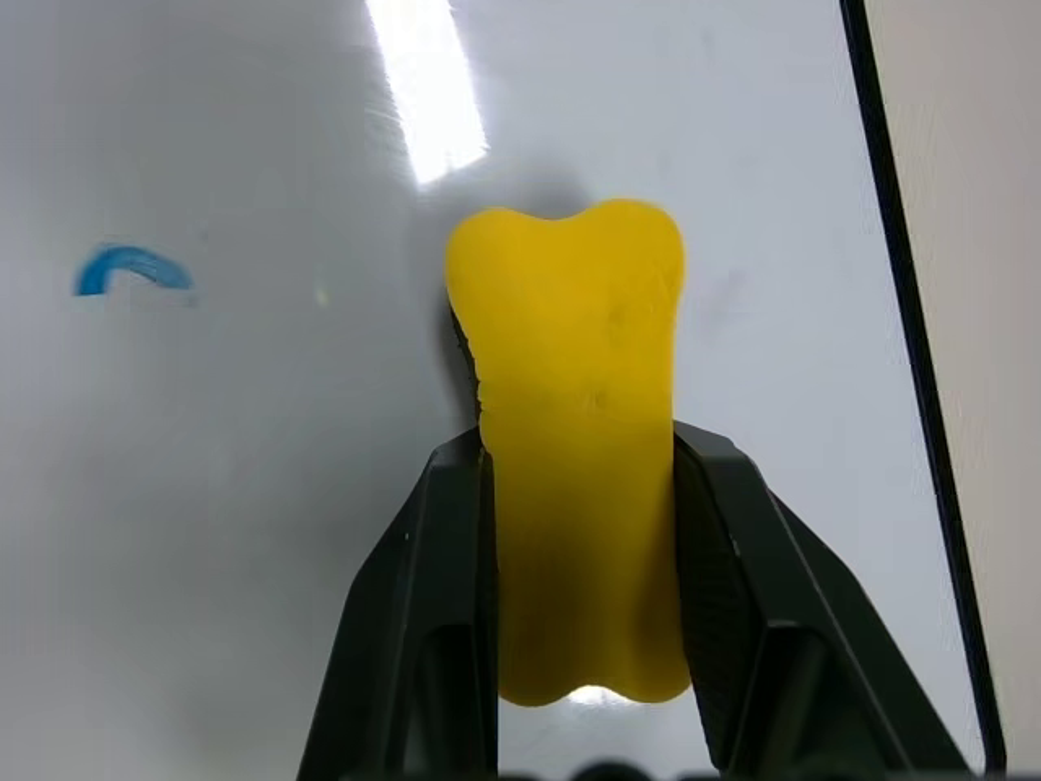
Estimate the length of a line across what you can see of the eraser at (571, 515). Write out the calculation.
Real size: about 6.4 cm
Endpoints: (563, 218), (576, 688)
Apparent size = sqrt((576 - 563)^2 + (688 - 218)^2) = 470 px
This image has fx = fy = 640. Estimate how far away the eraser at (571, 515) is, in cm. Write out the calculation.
Distance = focal length * real size / apparent size = 640 * 6.4 / 470 = 8.7 cm
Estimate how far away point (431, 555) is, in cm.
6.7
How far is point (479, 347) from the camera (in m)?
0.086
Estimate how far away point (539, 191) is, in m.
0.107
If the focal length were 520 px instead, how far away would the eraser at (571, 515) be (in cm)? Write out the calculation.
Distance = focal length * real size / apparent size = 520 * 6.4 / 470 = 7.1 cm
